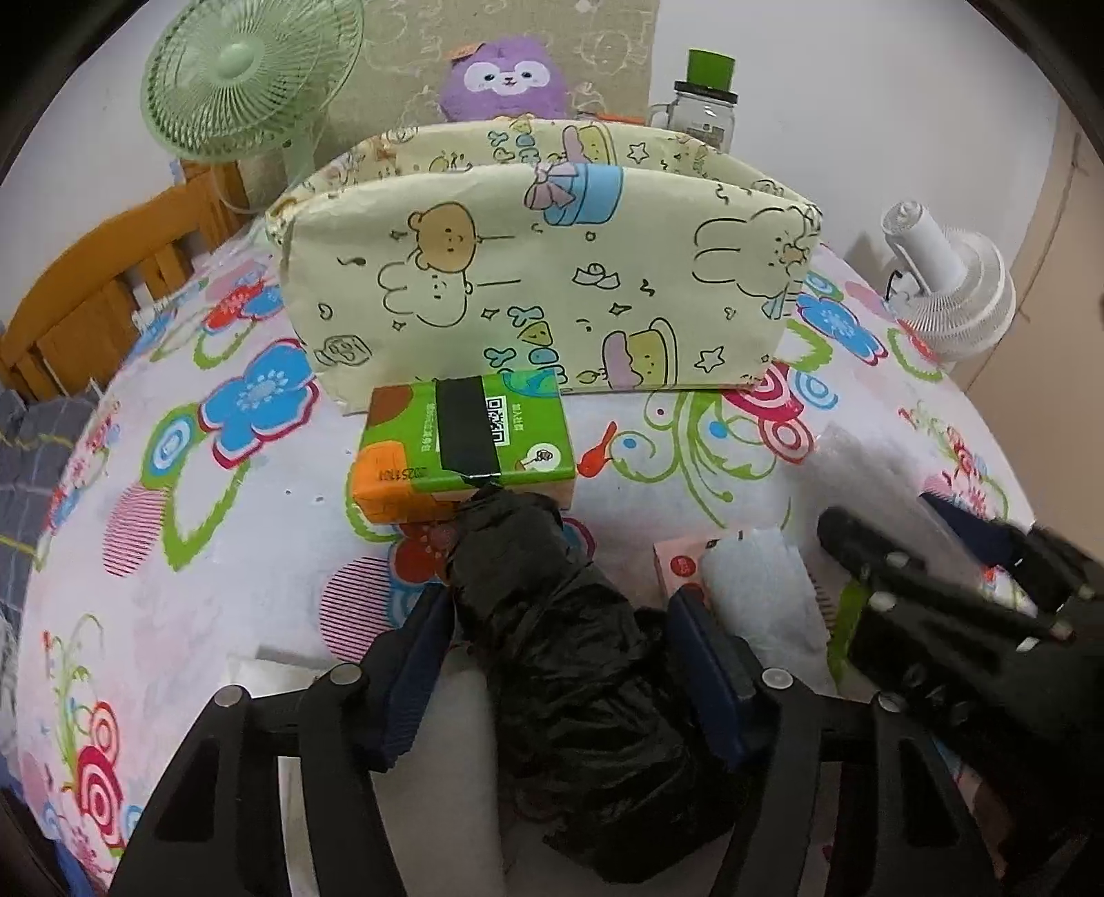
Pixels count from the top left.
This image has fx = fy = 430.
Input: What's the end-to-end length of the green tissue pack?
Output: 2.8 in
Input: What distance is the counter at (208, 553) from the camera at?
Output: 5.1 in
